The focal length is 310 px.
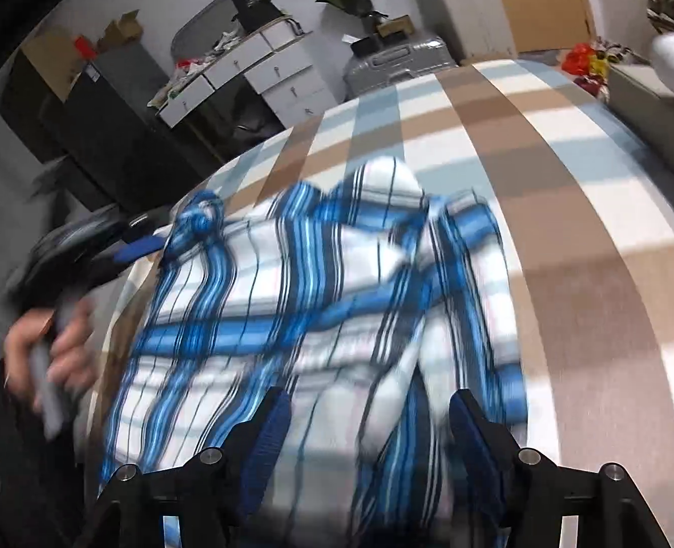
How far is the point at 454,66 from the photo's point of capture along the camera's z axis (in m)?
0.97

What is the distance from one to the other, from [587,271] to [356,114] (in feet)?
1.14

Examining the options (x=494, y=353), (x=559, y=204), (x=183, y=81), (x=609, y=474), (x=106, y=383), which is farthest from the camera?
(x=183, y=81)

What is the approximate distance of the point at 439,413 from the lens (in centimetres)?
11.6

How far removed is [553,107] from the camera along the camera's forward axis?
0.21 metres

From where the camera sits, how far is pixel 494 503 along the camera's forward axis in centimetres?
5.7

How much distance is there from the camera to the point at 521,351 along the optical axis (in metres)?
0.12

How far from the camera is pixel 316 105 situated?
4.614 ft

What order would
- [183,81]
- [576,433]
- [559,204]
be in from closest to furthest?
[576,433], [559,204], [183,81]

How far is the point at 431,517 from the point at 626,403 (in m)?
0.09

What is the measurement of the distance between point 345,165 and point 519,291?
0.700 ft

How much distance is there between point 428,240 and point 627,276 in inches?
4.48

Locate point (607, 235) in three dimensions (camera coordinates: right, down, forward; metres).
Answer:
(0.145, -0.027, 0.122)

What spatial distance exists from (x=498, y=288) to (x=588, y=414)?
0.240 feet

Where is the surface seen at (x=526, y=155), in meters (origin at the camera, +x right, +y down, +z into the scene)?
(0.134, -0.092, 0.187)

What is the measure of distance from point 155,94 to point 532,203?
82.70 inches

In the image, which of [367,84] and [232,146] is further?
[232,146]

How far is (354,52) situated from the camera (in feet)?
3.74

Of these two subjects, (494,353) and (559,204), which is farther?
(559,204)

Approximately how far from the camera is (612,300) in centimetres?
10.4

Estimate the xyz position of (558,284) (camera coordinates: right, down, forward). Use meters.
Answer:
(0.107, 0.002, 0.125)

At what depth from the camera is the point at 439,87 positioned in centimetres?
33.0

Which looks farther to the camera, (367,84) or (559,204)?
(367,84)
